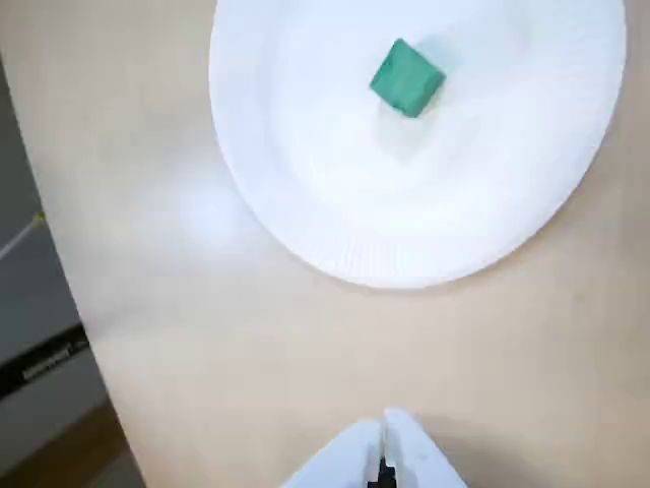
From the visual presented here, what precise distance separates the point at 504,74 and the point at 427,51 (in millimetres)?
34

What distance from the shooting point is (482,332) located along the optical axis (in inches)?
7.54

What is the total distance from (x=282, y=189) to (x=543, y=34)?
13.3 cm

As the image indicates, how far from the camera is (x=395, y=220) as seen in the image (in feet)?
0.602

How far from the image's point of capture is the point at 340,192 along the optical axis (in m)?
0.193

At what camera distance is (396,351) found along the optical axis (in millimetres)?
217

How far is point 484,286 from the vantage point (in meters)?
0.181

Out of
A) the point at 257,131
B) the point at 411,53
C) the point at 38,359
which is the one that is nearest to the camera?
the point at 411,53

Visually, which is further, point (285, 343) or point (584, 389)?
point (285, 343)

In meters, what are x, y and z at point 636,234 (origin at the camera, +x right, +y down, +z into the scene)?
(0.146, -0.014, 0.149)

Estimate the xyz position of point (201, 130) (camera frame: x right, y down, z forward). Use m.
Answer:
(-0.058, -0.084, 0.217)

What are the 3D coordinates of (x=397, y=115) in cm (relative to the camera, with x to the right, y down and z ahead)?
(4.8, -7.2, 16.9)

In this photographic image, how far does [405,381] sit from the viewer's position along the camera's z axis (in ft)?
0.731

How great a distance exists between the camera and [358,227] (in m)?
0.194

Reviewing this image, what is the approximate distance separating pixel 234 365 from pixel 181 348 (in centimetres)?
5.4

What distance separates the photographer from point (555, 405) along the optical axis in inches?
7.47

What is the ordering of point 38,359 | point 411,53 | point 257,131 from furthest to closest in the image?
point 38,359 → point 257,131 → point 411,53

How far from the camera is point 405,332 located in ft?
0.688

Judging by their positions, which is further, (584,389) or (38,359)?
(38,359)

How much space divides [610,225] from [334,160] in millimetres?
128

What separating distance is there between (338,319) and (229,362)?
0.357ft

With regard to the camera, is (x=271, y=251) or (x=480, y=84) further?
(x=271, y=251)

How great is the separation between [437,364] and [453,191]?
4.05 inches
